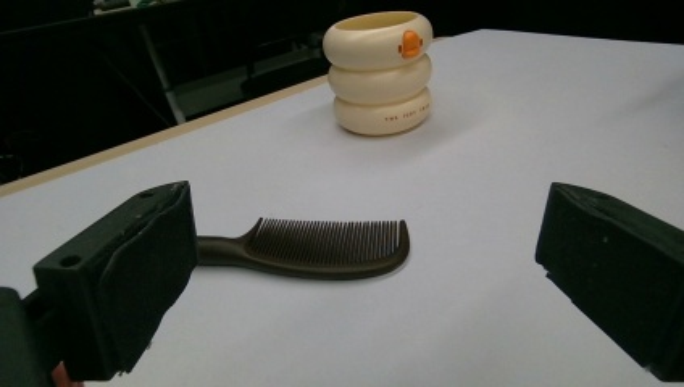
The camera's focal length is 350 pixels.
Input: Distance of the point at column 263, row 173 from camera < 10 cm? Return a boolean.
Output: false
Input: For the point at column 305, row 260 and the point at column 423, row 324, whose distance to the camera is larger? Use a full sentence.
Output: Between the point at column 305, row 260 and the point at column 423, row 324, the more distant from the lens is the point at column 305, row 260.
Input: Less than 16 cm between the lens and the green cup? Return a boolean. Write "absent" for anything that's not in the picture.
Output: absent
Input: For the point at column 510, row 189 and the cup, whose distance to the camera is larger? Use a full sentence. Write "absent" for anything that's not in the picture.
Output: In terms of distance to the camera, between the point at column 510, row 189 and the cup the larger belongs to the cup.
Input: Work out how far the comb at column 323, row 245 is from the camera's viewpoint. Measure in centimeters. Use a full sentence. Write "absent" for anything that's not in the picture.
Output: Looking through the camera, the comb at column 323, row 245 is about 22.7 cm away.
